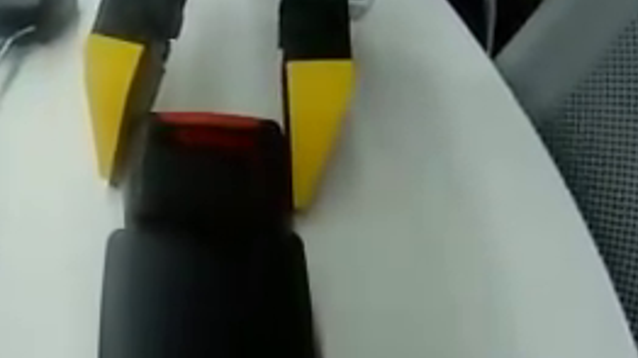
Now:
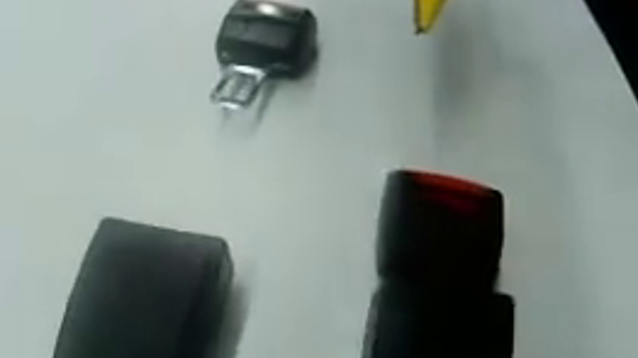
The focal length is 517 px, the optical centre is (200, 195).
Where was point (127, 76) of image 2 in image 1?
out of view
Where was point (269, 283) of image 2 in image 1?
[5, 271]
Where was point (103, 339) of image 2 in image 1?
out of view
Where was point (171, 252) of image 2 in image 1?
out of view
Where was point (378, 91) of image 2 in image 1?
hidden
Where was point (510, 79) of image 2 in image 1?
hidden
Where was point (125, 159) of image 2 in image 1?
out of view
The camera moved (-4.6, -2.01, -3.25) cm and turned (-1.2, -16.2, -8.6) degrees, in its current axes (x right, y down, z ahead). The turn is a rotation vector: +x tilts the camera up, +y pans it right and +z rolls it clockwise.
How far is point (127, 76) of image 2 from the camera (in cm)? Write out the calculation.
Same point in image 1: out of view, so can't triangulate
Estimated depth ≈ 29.2 cm
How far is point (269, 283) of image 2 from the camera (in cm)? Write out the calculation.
Same point in image 1: (5, 271)
Lens distortion: too large to triangulate
Estimated depth ≈ 19.9 cm
